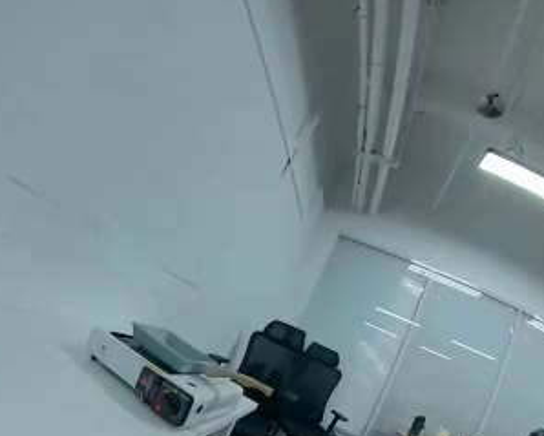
What's the depth to the stove located at [157, 380], in feet?
Answer:
Estimated at 1.5 feet.
What's the depth to the point at [386, 250], in feet?
Answer:
Estimated at 10.0 feet.
What's the depth to the point at [205, 265], in feet?
Answer:
Estimated at 4.7 feet.
What's the depth to the point at [369, 121], in feet?
Answer:
Estimated at 7.2 feet.
What's the depth to the point at [188, 404], in feet?
Answer:
Estimated at 1.4 feet.
What's the depth to the point at [198, 104], in feet?
Answer:
Estimated at 3.7 feet.
Checking: how far is the point at [251, 265] from the stove located at [157, 380], in feet?
Answer:
I'd say 5.0 feet.
Which of these two is further from the camera: the point at [435, 112], the point at [251, 265]?
Answer:
The farther one is the point at [435, 112].
